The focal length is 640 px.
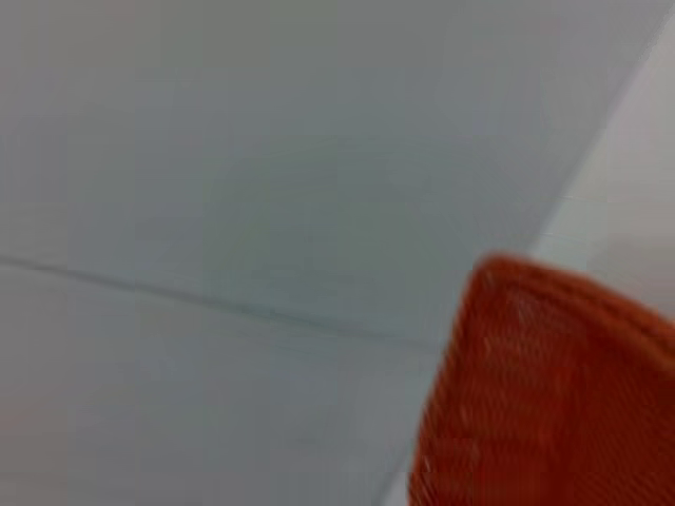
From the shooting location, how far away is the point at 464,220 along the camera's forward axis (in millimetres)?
531

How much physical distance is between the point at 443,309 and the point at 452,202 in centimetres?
11.4

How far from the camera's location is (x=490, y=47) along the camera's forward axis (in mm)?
452

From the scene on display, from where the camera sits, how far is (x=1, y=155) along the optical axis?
1.672 feet

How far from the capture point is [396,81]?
1.529 feet

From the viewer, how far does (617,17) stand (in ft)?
1.437

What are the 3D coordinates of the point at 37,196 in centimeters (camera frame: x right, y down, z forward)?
(-25.2, -4.8, 52.8)

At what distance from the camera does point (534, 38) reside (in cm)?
44.7

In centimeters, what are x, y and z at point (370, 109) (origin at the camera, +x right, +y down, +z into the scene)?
(1.9, -10.9, 47.7)

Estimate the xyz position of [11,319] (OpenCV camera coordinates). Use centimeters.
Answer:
(-33.1, 6.5, 64.1)

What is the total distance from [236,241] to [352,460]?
33.1 centimetres

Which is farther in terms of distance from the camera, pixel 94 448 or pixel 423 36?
pixel 94 448

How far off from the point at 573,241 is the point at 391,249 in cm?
14.8

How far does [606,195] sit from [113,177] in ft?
1.237

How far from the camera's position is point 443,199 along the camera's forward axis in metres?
0.518

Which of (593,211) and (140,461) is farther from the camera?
(140,461)

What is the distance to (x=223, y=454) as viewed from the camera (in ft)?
2.417

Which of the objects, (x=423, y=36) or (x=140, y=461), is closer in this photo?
(x=423, y=36)

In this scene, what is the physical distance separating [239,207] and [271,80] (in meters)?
0.112

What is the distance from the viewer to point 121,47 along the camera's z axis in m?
0.460

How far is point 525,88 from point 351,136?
0.131m
